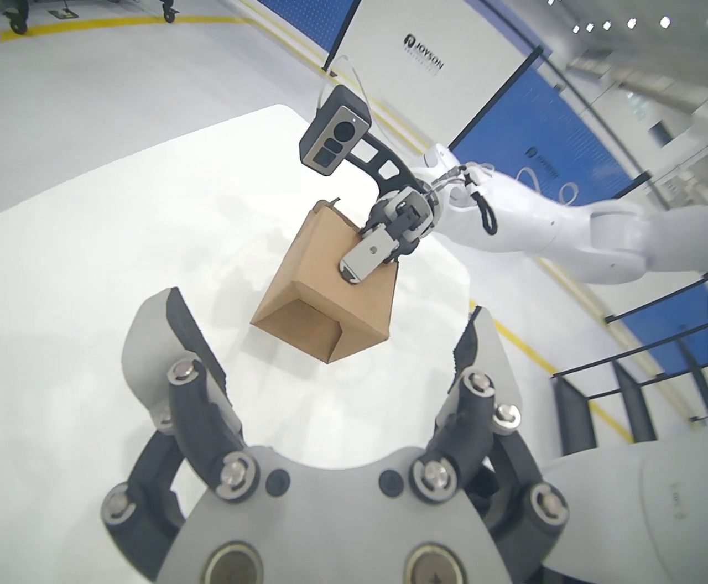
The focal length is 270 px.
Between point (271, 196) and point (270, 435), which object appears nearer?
point (270, 435)

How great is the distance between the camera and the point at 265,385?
10.82 inches

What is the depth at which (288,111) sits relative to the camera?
55.8 cm

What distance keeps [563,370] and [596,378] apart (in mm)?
432

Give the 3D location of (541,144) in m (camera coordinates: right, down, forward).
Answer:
(1.747, -1.311, 2.153)

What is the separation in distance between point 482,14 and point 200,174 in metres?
2.76

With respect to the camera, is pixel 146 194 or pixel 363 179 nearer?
pixel 146 194

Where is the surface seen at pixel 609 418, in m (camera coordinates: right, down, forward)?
(2.182, 0.977, 1.955)

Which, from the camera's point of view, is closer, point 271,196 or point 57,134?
point 271,196

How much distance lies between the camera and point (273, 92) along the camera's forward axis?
182.7cm

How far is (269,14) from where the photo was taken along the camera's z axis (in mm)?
2379

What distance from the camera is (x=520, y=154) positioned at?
2.28 metres

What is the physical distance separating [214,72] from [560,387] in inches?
121.65

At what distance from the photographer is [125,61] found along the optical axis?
125.1cm

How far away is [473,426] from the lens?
0.07 m

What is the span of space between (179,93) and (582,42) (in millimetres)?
4707

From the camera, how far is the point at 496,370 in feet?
0.30
